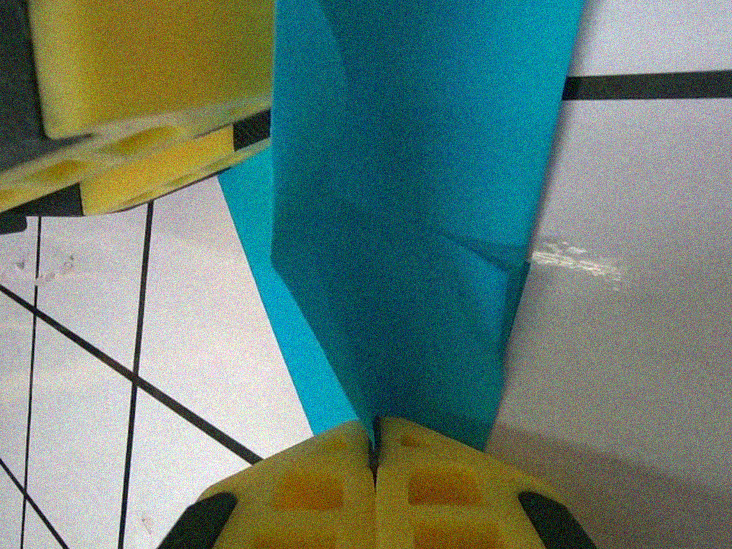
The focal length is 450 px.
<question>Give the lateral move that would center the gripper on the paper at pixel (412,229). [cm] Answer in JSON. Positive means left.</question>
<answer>{"left_cm": -0.7}</answer>
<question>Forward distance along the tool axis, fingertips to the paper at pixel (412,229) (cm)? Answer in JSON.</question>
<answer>{"answer_cm": 1.8}</answer>
